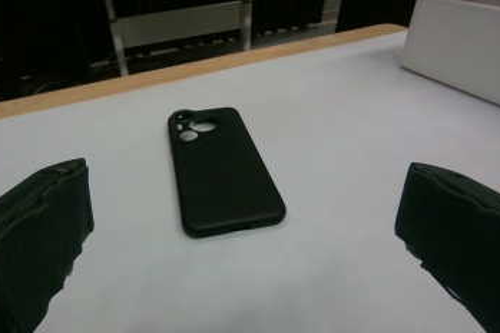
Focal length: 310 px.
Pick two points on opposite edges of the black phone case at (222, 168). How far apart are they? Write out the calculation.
True span ≈ 7.3 cm
Edges: (177, 176), (262, 162)
Apparent span = √((262 − 177)² + (176 − 162)²) = 86 px
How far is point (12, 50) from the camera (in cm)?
176.5
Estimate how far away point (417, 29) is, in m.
0.40
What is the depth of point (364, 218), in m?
0.23
